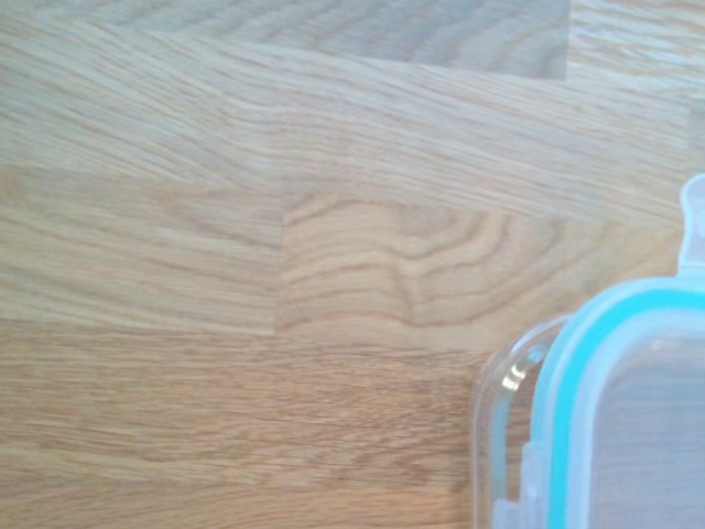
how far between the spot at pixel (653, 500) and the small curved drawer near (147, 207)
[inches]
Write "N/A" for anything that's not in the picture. N/A
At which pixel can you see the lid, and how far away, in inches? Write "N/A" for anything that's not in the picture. (628, 408), 9.5 inches
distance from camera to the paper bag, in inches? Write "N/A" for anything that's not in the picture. N/A
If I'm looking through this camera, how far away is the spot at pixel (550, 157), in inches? 9.7 inches.
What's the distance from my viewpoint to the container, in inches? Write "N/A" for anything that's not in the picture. 9.4 inches.
